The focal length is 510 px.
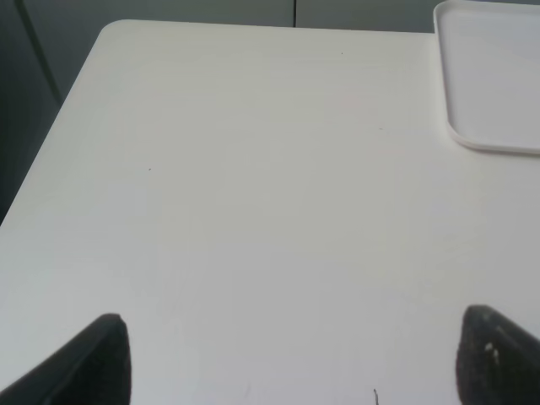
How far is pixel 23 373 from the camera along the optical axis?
284 millimetres

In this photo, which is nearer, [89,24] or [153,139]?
[153,139]

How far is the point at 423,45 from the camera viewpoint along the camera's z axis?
494 millimetres

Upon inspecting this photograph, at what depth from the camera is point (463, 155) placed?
1.318ft

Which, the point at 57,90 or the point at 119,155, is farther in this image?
the point at 57,90

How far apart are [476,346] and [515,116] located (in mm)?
382

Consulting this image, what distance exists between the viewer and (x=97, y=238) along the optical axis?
1.125 ft

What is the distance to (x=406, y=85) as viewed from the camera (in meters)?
0.456

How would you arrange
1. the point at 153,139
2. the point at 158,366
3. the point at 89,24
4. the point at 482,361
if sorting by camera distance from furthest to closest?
the point at 89,24 → the point at 153,139 → the point at 158,366 → the point at 482,361

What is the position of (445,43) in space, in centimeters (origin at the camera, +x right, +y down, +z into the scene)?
(16.6, -15.8, 50.2)

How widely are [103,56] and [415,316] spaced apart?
35.1 cm

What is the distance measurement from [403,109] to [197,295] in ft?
0.789

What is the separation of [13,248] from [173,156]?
4.97 inches

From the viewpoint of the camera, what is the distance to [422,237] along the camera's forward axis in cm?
35.1

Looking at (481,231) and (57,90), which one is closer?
(481,231)

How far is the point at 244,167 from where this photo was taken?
15.24 inches

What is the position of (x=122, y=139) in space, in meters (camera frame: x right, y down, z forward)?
(-0.119, -0.052, 0.403)

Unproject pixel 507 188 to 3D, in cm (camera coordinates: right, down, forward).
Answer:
(17.2, -1.3, 38.1)

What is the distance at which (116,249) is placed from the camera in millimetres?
338

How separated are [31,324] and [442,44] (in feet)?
1.402

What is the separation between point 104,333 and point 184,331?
201mm

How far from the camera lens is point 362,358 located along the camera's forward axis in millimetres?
295

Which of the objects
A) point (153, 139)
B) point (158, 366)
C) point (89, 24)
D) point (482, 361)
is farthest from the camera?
point (89, 24)
